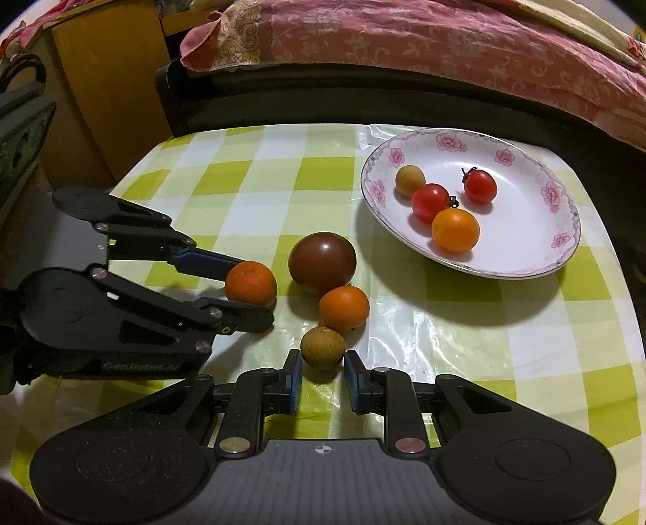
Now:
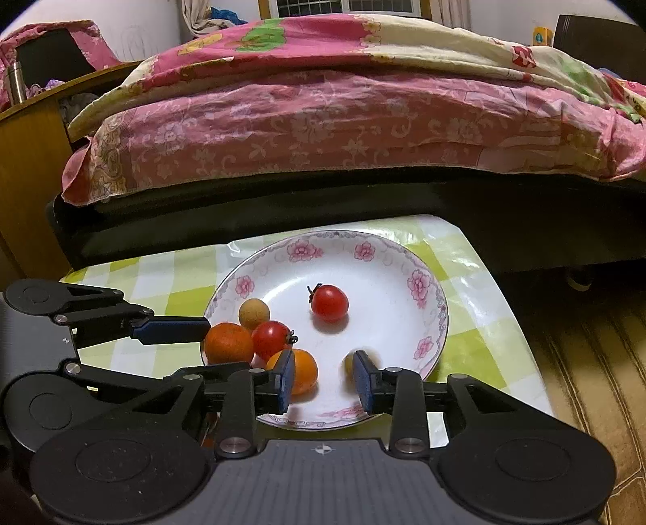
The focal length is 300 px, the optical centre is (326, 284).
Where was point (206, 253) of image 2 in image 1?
[344, 130]
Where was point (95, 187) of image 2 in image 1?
[223, 56]
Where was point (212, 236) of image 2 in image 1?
[346, 119]
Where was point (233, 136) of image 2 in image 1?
[391, 32]
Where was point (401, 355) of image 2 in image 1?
[539, 243]
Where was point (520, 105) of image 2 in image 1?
[632, 86]
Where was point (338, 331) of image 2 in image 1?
[484, 213]
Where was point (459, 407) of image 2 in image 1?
on the gripper
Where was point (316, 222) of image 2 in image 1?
[453, 127]
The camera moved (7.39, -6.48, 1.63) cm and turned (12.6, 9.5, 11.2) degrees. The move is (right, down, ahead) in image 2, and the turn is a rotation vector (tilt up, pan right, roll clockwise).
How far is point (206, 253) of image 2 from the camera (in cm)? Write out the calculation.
Match in image 1: (344, 130)
Lens distortion: too large to triangulate
Depth by eye: about 31.5 cm
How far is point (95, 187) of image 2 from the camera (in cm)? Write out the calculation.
Match in image 1: (223, 56)
Lens distortion: too large to triangulate
Depth by eye: about 29.2 cm
